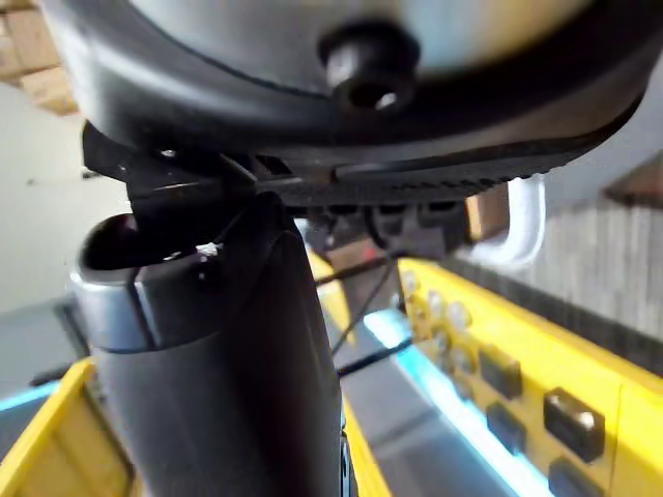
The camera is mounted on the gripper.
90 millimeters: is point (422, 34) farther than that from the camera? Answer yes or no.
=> no
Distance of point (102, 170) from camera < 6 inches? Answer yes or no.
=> yes
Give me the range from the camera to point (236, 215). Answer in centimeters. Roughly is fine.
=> roughly 6 centimeters
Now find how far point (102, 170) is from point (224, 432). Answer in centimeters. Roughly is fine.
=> roughly 6 centimeters
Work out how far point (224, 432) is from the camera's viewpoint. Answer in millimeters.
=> roughly 54 millimeters
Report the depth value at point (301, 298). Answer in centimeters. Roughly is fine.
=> roughly 7 centimeters
